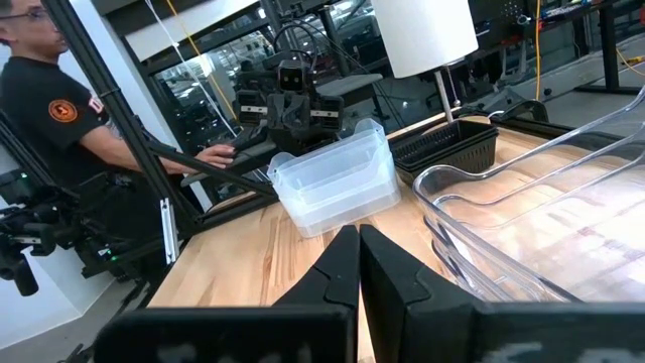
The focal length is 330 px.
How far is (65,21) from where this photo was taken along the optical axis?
0.610 metres

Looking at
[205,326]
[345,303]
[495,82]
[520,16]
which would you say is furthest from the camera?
[495,82]

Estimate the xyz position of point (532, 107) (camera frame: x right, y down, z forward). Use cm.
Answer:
(40.3, -15.0, 64.0)

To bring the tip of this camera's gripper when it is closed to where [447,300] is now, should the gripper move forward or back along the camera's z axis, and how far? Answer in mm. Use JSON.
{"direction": "back", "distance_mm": 49}

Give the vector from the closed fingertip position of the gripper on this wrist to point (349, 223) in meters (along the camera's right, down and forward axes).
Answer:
(0.025, 0.048, 0.443)

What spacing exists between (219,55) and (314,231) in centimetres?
341.9

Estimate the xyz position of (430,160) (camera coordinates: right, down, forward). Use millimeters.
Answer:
(158, -35, 504)

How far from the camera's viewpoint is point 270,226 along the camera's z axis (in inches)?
26.23

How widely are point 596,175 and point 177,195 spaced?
2.560 ft

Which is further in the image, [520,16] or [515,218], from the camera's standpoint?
[520,16]

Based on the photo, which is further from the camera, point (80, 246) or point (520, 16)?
point (520, 16)

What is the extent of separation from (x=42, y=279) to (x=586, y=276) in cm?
333.9

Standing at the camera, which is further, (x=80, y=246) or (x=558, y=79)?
(x=558, y=79)

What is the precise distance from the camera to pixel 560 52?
362.5cm

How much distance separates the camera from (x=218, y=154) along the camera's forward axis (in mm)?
1126

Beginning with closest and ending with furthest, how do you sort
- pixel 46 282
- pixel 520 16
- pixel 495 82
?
1. pixel 520 16
2. pixel 46 282
3. pixel 495 82

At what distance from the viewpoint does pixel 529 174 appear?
0.474 meters

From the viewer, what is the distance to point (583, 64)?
361.4 centimetres

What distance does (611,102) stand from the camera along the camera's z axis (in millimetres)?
2701

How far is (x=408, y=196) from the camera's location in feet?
1.830

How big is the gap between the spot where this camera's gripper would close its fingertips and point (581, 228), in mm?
351

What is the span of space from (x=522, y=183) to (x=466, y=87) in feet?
10.032

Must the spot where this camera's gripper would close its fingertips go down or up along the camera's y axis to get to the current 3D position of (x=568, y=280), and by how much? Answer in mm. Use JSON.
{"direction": "down", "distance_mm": 69}

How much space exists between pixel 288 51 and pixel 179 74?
3.298 metres

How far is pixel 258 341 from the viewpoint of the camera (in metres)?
0.036

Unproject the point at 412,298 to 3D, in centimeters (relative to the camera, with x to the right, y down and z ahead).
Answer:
(1.6, 2.1, 6.1)

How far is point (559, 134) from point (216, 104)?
350.4 cm
